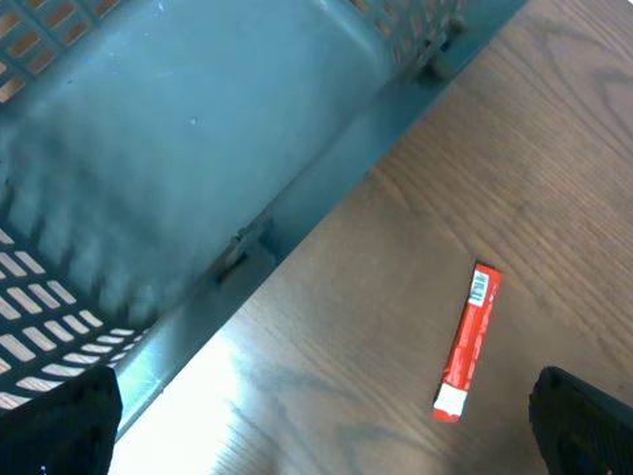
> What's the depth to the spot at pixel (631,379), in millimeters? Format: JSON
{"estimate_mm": 438}
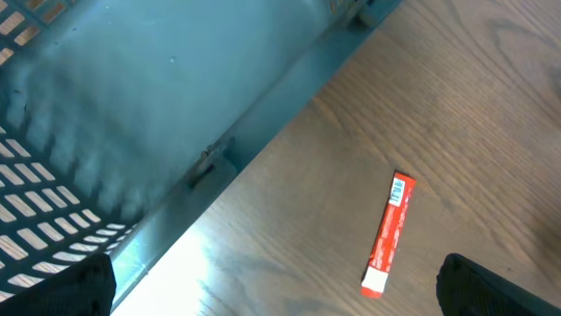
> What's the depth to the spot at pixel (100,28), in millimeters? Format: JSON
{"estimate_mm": 404}
